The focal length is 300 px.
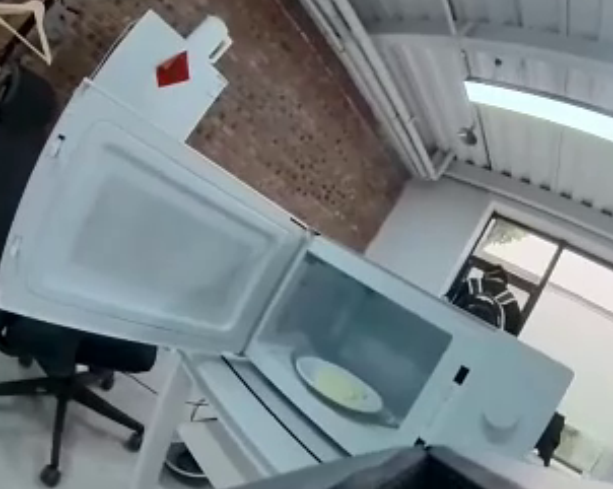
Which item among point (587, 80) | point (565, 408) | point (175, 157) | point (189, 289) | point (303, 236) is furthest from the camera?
point (565, 408)

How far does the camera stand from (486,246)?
266.5cm

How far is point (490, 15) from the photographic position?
140.8cm

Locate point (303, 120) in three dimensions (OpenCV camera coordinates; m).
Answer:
(-0.054, -0.928, 2.357)

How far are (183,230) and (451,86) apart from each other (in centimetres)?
248.7

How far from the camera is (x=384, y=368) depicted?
565mm

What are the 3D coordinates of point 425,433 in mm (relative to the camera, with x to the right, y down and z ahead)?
(113, 199, 265)

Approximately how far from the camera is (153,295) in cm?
37.5

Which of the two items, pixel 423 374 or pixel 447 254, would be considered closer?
pixel 423 374

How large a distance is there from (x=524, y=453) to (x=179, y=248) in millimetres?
433

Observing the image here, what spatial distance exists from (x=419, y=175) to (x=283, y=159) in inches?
60.32

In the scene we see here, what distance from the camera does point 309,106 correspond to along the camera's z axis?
7.702ft

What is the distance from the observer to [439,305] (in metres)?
0.317

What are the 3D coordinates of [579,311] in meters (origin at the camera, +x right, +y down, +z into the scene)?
(2.404, 0.547, 1.959)

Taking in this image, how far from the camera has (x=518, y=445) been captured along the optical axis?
19.4 centimetres

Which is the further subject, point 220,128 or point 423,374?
point 220,128

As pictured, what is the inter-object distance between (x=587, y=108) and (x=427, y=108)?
1.617 meters

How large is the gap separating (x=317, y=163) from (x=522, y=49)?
1.684m

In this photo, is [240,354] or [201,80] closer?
[240,354]

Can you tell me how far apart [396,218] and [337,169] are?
902mm

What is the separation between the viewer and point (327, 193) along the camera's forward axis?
2724mm

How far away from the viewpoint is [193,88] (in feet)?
4.523

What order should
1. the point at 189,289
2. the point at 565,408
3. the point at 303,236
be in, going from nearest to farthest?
the point at 189,289 → the point at 303,236 → the point at 565,408
